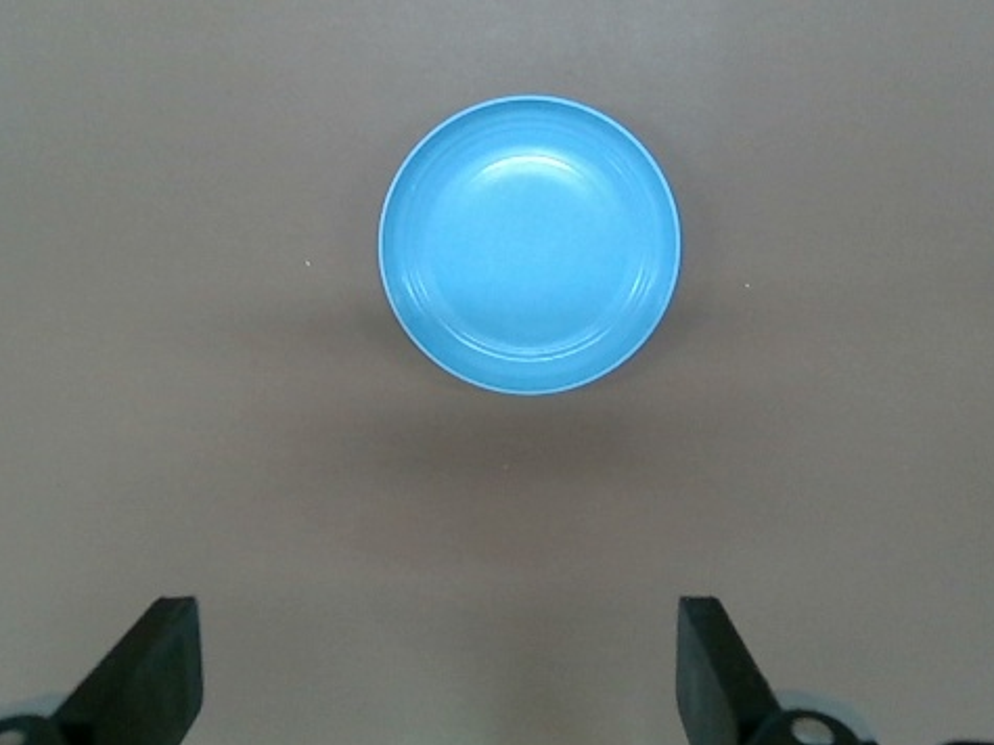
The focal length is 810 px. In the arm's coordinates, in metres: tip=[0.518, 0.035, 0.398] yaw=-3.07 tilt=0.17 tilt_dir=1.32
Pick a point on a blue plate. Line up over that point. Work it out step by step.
Blue plate: at (530, 235)
Where the gripper would land: (508, 256)
Offset right in the image ~ 0.015 m
Offset up in the image ~ 0.014 m
Image right, in the arm's axes = (cos(yaw), sin(yaw)) = (cos(-3.07), sin(-3.07)) = (-0.997, -0.072)
Image up, in the arm's axes = (-sin(yaw), cos(yaw)) = (0.072, -0.997)
Move = offset right * image right + offset up * image up = 0.015 * (-0.997, -0.072) + 0.014 * (0.072, -0.997) = (-0.014, -0.015) m
Target = tip + move = (0.518, 0.035) + (-0.014, -0.015) = (0.504, 0.020) m
Distance to move = sqrt((-0.014)**2 + (-0.015)**2) = 0.021 m
Already lined up (within 0.02 m)? 0.021 >= 0.02, so no
